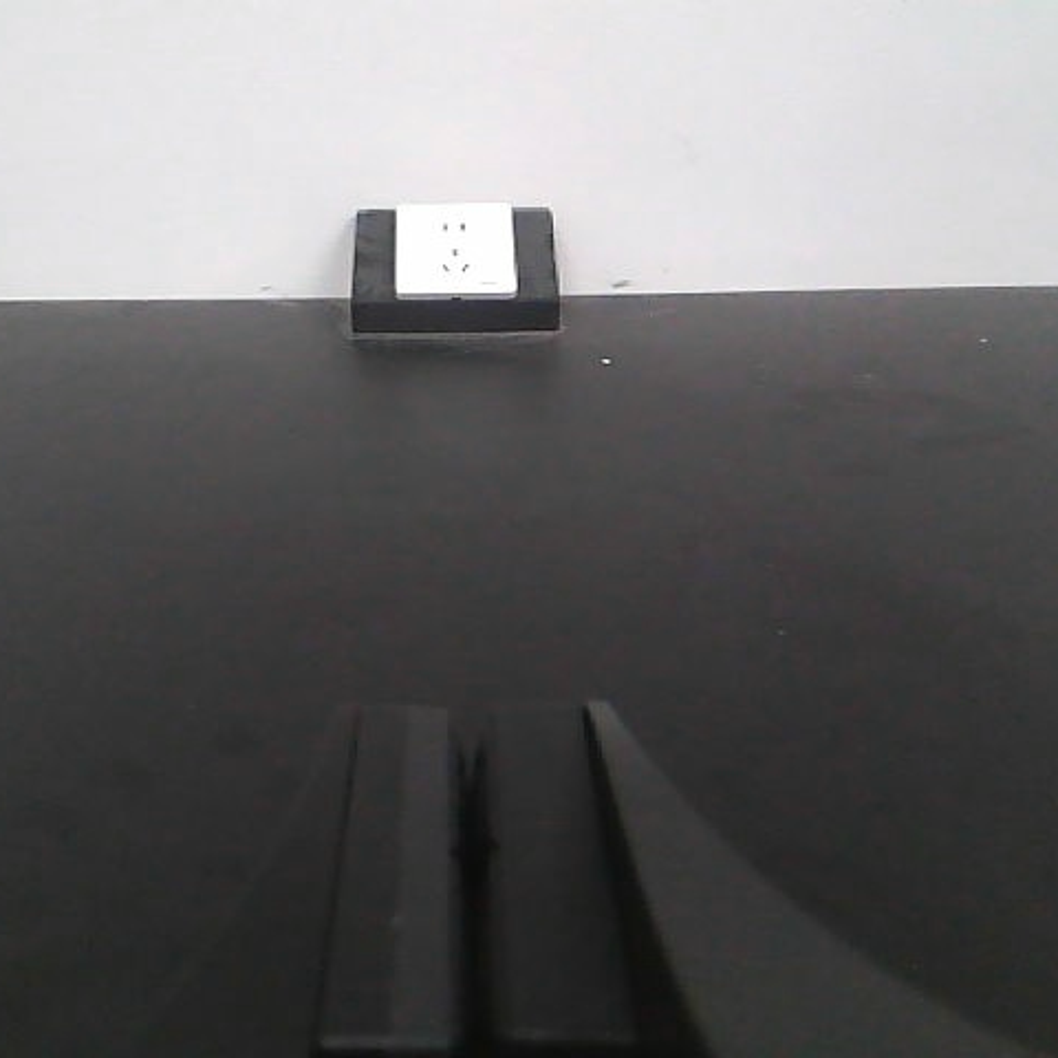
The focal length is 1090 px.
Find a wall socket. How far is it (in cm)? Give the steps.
Location: (452, 243)
Edge pixels: (395, 251), (514, 251)
Apparent span = 514 − 395 = 119 px
Actual span ≈ 8.5 cm
Depth = focal length × actual span ÷ apparent span = 1090 × 8.5 ÷ 119 = 77.9 cm
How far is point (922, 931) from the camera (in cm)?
30.3
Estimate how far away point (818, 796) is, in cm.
35.0
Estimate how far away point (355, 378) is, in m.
0.690
